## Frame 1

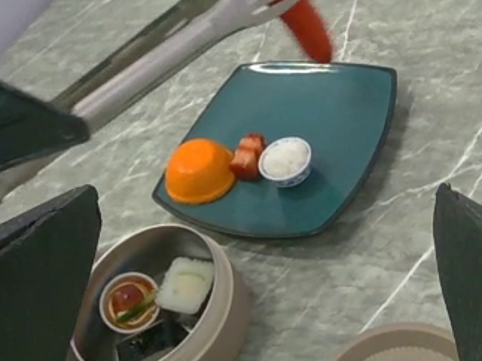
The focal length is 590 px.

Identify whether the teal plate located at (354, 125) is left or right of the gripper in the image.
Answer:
right
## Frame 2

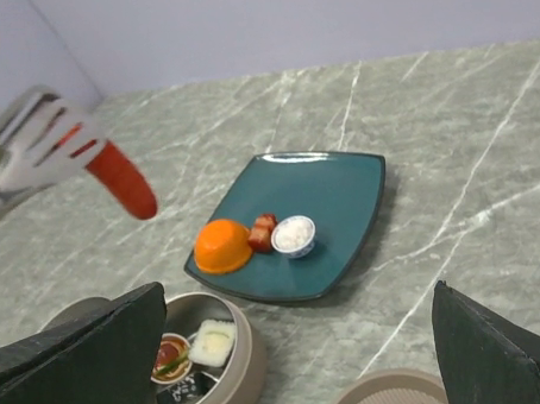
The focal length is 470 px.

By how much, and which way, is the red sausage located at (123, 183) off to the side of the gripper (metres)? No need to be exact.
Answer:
0.14 left
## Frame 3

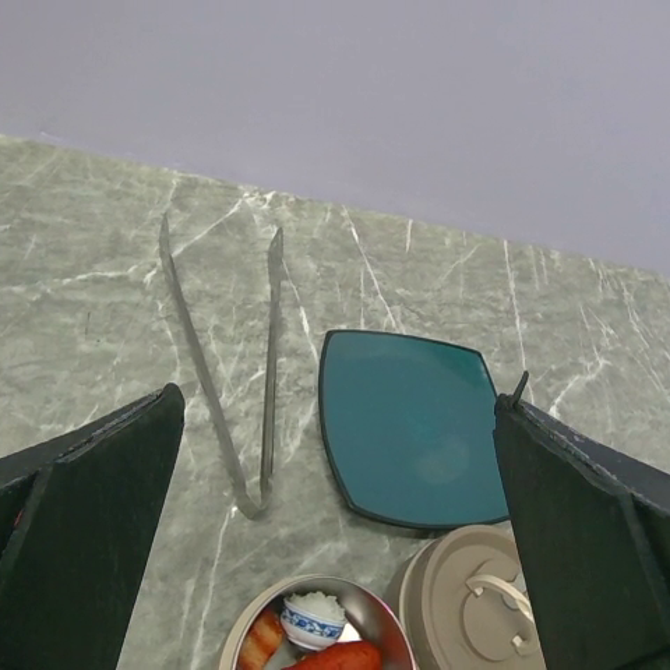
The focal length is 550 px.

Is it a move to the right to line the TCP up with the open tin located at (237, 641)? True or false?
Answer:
false
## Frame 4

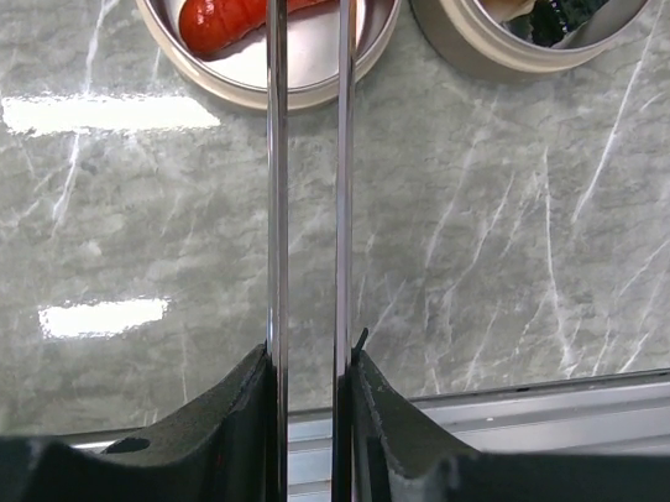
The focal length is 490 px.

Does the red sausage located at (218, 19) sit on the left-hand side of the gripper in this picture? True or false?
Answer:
true
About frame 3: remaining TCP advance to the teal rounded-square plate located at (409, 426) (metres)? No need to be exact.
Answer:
0.16
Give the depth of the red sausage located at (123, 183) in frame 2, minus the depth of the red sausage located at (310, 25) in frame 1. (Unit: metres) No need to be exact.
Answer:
-0.09
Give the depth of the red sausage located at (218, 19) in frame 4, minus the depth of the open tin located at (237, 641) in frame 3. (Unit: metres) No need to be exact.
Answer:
-0.08
